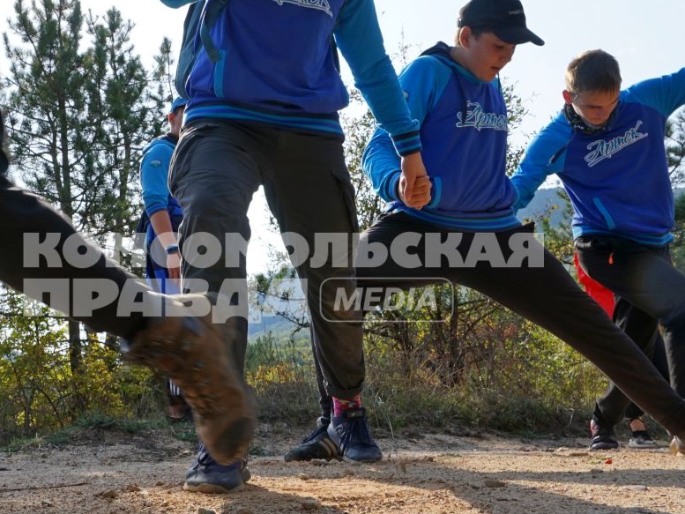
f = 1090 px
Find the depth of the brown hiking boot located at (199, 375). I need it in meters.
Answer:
The camera is separated from the brown hiking boot located at (199, 375) by 1.49 metres.
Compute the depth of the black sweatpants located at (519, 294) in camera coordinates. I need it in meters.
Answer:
The range from the camera to the black sweatpants located at (519, 294) is 2.92 metres.
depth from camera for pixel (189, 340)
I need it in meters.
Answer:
Judging by eye, pixel (189, 340) is 1.47 metres from the camera.
